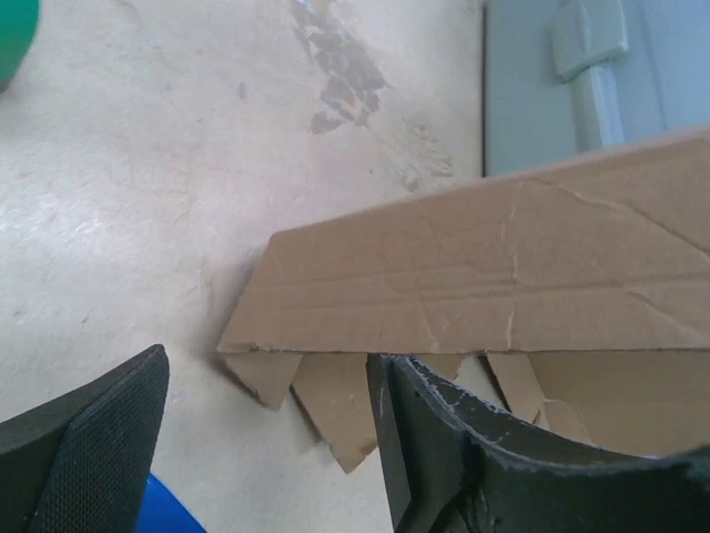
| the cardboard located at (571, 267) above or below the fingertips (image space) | Above |
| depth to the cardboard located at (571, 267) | 11.3 cm |
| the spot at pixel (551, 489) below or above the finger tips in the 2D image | Below |
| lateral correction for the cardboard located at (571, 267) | Right |
